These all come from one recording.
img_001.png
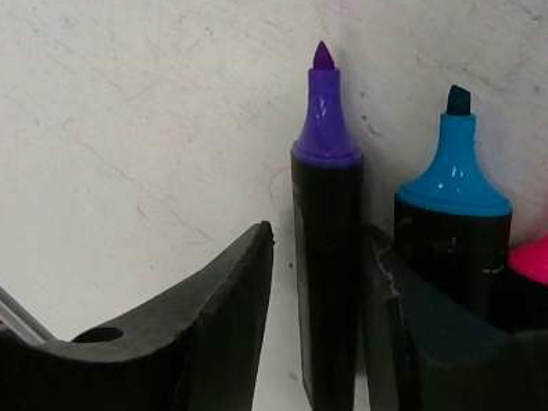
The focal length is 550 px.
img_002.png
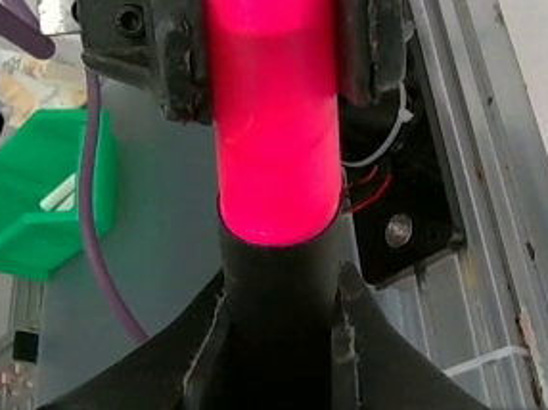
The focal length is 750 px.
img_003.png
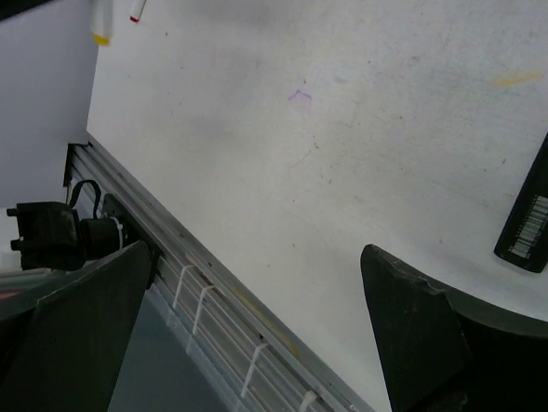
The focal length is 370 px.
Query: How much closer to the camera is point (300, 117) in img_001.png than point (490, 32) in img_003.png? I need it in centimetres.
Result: 6.0 centimetres
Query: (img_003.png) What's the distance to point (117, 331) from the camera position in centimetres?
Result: ~11.9 centimetres
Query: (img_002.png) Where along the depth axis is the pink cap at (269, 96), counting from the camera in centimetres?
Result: ~8.8 centimetres
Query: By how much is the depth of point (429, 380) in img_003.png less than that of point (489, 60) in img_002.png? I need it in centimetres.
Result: 34.4 centimetres
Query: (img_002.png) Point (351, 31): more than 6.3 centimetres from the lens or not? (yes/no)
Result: Yes
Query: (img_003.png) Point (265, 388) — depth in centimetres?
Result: ~34.8 centimetres
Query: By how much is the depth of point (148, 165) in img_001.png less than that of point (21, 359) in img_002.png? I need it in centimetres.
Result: 56.5 centimetres
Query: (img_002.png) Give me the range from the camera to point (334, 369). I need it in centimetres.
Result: ~9.3 centimetres
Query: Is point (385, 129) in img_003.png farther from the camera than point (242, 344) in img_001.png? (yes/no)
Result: Yes
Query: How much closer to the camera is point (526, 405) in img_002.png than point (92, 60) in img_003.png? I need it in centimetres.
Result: 35.6 centimetres
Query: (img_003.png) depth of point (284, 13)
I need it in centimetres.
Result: ~32.8 centimetres
